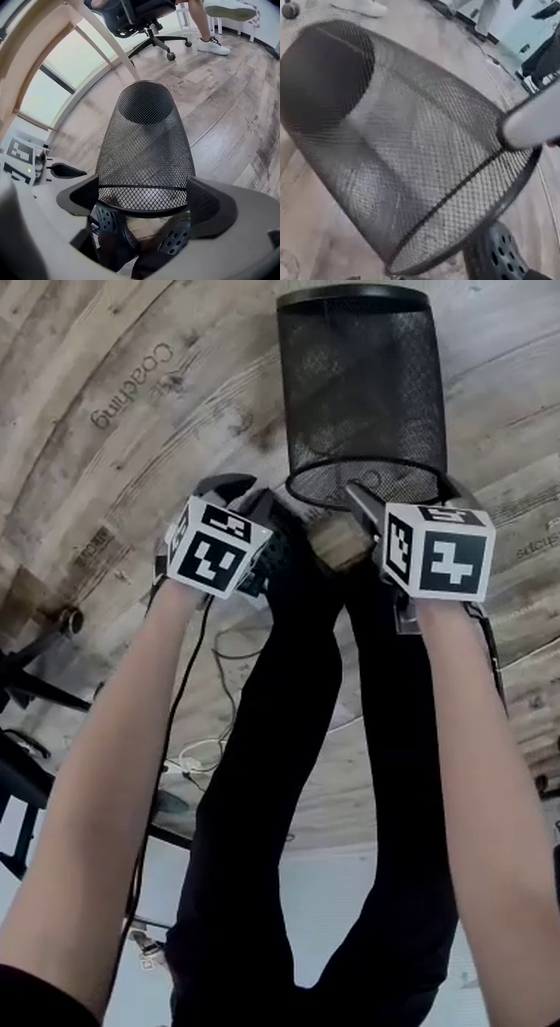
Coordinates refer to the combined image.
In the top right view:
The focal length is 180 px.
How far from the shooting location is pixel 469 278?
287 mm

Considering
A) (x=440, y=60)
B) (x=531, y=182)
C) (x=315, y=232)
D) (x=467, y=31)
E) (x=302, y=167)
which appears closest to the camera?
(x=315, y=232)

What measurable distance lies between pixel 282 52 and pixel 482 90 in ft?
2.848

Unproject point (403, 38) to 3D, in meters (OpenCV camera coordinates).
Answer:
(-0.064, -0.503, 0.882)

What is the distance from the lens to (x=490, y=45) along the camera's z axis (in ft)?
8.214

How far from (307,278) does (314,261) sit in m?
0.026

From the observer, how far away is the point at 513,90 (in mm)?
1421

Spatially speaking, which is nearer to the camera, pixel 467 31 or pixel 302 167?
pixel 302 167

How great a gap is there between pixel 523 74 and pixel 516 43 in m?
1.352

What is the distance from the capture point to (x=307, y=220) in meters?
0.206

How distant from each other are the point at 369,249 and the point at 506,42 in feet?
11.410

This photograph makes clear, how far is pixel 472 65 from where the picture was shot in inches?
46.85

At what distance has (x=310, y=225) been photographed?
0.673ft

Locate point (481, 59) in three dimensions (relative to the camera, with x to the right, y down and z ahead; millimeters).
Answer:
(490, -641, 1466)

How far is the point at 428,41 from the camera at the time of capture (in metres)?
1.043

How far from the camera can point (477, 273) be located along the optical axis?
0.283 m

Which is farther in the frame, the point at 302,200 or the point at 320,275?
the point at 302,200

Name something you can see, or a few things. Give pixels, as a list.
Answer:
- wastebasket [392,140]
